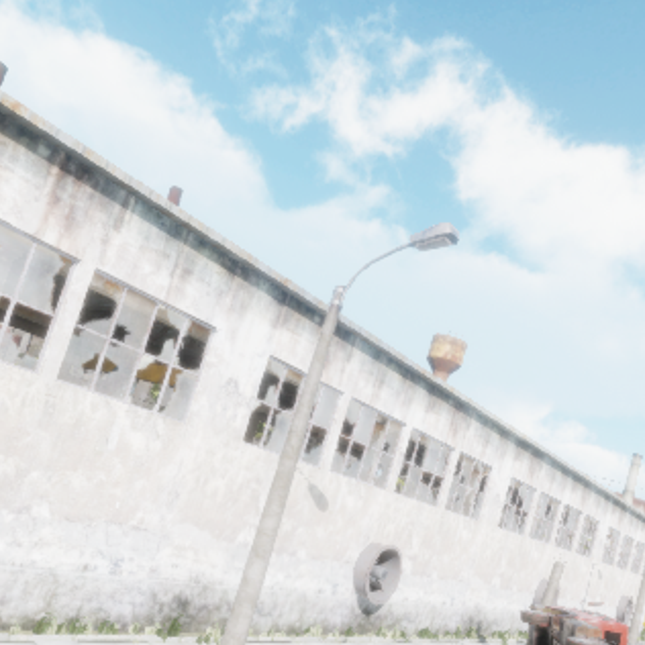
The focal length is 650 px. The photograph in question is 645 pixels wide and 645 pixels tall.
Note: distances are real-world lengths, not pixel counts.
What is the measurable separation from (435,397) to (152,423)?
1303cm

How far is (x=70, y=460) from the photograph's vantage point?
566 inches

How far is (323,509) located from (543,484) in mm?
18473

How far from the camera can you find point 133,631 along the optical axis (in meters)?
15.3

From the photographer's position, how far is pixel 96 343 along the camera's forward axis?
3149 cm

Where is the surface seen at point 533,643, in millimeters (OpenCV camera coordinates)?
(7648, 11669, 22010)

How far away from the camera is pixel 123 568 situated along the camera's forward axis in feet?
50.6

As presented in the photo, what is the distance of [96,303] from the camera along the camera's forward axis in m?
30.7

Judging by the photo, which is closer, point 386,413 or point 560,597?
point 386,413

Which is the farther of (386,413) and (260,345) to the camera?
(386,413)

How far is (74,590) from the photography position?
14.5m

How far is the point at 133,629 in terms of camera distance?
50.3 ft

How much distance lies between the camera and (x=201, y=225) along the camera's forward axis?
16.3 m

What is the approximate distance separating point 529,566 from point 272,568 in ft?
67.5

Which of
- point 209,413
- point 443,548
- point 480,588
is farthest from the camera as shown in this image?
point 480,588

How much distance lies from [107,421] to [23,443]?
6.36 feet

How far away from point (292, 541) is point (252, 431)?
23592 millimetres

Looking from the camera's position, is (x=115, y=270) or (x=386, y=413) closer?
(x=115, y=270)

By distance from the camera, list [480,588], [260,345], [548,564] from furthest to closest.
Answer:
[548,564] → [480,588] → [260,345]

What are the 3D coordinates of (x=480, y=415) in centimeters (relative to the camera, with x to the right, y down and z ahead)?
(705, 428, 2853)

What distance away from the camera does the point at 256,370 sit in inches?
725

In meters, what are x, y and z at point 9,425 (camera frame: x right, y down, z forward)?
(-6.42, 2.20, 13.39)

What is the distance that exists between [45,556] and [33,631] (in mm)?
1592
